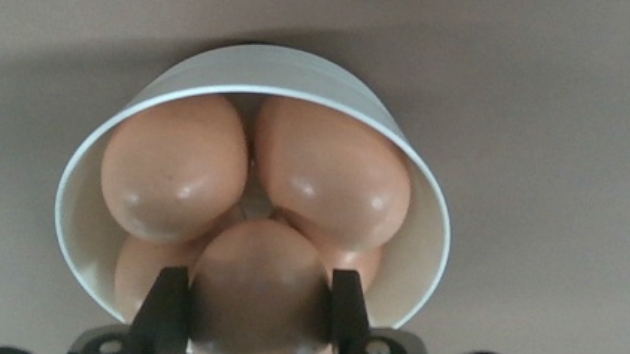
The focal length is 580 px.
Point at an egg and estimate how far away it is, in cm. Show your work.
Location: (175, 159)
Endpoints: (102, 191), (246, 153)
Size in pixels = sqrt((246 - 102)^2 + (191 - 153)^2) = 149 px
Actual size: about 4.2 cm
Depth = focal length * actual size / size in pixels = 580 * 4.2 / 149 = 16.3 cm
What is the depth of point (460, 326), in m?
0.267
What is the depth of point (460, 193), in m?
0.223
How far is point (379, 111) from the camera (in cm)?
17.0
